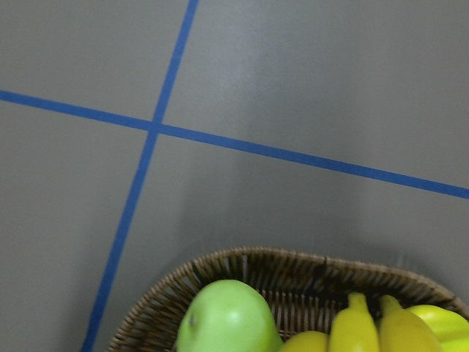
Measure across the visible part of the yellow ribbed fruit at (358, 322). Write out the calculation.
Real span ≈ 2.7 cm
Endpoints: (333, 322), (373, 322)
Span in the image = 373 - 333 = 40 px
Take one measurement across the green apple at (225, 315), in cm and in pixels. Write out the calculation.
Real span ≈ 6.5 cm
Endpoints: (185, 315), (272, 315)
Span in the image = 272 - 185 = 87 px
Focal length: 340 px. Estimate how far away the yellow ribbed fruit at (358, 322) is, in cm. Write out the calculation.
Depth = focal length * real span / span in the image = 340 * 2.7 / 40 = 23.0 cm
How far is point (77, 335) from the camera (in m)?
0.28
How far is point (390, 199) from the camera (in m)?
0.33
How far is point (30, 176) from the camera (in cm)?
31.2
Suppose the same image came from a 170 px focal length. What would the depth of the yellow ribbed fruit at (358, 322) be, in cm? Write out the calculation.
Depth = focal length * real span / span in the image = 170 * 2.7 / 40 = 11.5 cm
